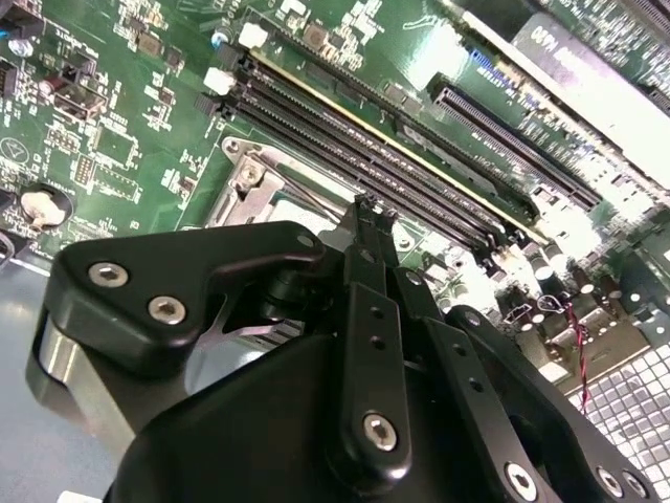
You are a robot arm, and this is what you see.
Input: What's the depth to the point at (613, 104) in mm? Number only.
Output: 96
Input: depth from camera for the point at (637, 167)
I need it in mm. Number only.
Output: 105
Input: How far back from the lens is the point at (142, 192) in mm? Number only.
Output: 198
